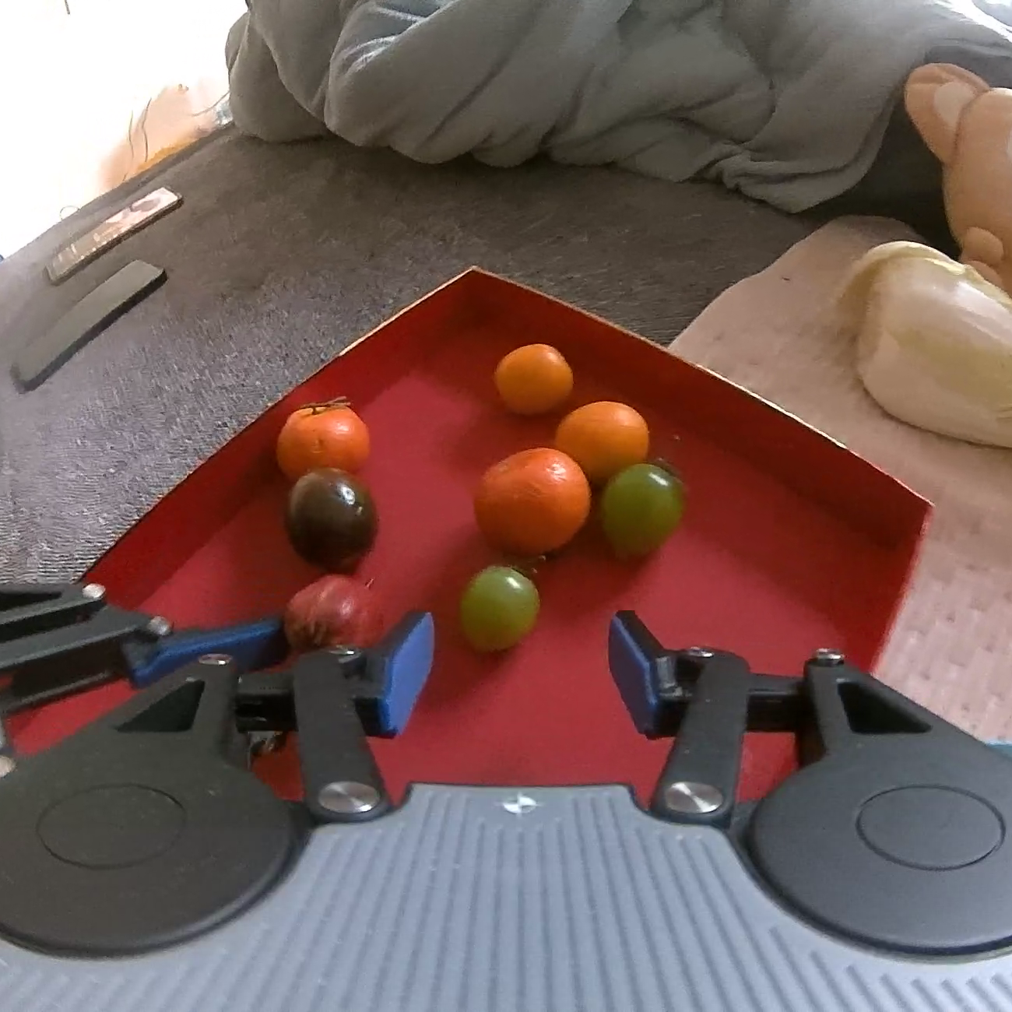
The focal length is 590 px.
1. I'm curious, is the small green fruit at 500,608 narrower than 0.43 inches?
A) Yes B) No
B) No
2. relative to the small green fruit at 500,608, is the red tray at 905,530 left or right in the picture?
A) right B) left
A) right
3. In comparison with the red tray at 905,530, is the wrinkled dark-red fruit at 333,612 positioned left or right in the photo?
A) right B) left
B) left
